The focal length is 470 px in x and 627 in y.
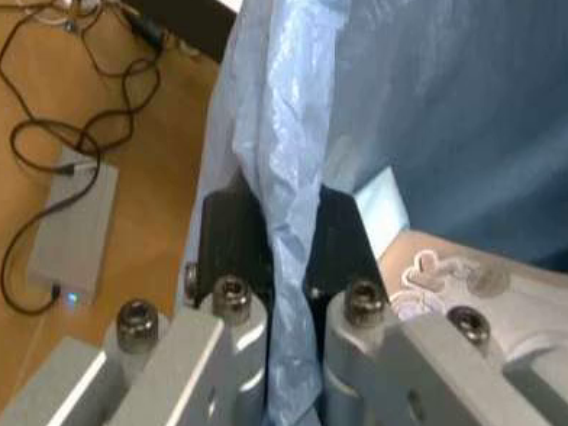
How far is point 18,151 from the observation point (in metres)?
0.99

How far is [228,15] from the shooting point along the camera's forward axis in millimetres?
291

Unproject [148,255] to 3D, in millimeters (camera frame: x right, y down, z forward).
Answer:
(-313, 75, 1060)

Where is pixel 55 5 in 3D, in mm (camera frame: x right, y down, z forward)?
(-631, -430, 1215)

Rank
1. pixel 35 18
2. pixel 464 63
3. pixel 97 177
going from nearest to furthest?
pixel 464 63 → pixel 97 177 → pixel 35 18

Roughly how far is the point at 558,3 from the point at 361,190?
0.283 feet

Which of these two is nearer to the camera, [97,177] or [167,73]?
[97,177]

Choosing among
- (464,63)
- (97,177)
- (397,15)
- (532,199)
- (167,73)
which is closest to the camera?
(397,15)

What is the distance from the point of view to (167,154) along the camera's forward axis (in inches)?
47.49

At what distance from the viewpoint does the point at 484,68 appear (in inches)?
7.35

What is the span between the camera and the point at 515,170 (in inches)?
8.17

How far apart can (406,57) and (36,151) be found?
1039 millimetres

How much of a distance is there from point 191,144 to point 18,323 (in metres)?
0.56

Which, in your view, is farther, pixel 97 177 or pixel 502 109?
pixel 97 177

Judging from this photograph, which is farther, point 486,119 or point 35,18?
point 35,18

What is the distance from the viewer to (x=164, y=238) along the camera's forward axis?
43.27 inches

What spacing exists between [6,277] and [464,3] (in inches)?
37.25

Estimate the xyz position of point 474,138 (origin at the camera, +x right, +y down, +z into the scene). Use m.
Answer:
(0.079, -0.024, 0.204)

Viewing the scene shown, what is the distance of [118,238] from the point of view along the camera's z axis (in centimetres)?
103.6

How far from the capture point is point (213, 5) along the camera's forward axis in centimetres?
28.7

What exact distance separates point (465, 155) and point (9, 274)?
92.2 centimetres

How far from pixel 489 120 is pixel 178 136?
112.3 cm

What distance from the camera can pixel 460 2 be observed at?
0.560 ft
